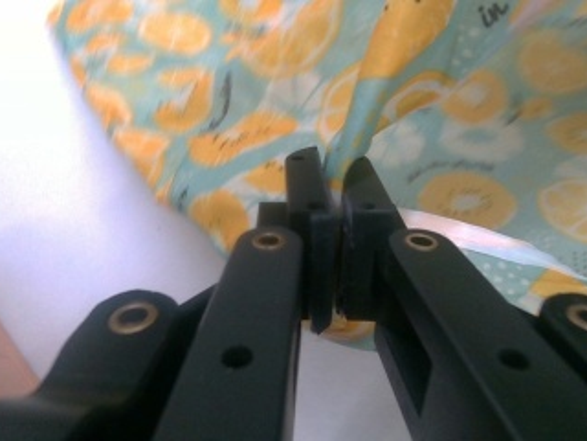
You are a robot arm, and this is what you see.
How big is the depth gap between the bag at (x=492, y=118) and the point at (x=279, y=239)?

14.3 centimeters farther.

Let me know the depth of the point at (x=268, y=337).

Around 5.7 centimeters.

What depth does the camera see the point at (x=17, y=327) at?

Around 19.5 centimeters.

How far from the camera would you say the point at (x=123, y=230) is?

Roughly 22.5 centimeters.

